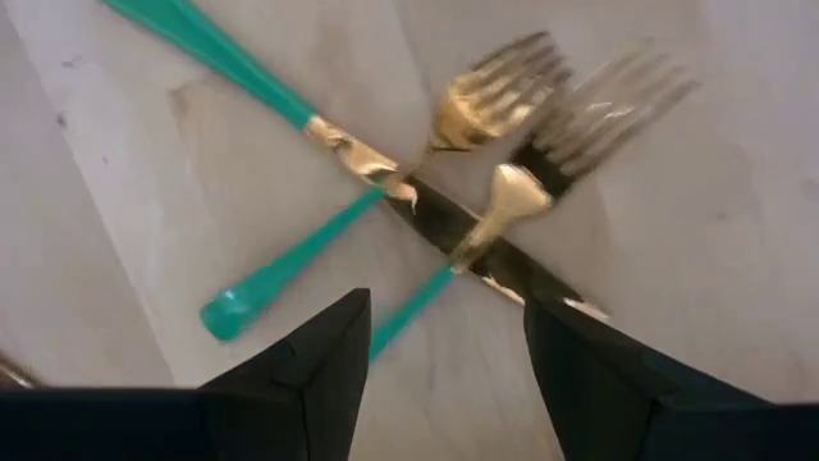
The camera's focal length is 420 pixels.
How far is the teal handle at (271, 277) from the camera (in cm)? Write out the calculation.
True span ≈ 8.9 cm
Edges: (210, 330), (376, 187)
Span in pixels = √((376 − 210)² + (330 − 187)²) = 219 px
Distance from the camera = focal length × true span / span in pixels = 420 × 8.9 / 219 = 17.1 cm
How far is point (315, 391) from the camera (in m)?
0.06
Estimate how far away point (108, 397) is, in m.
0.03
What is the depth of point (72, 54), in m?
0.16
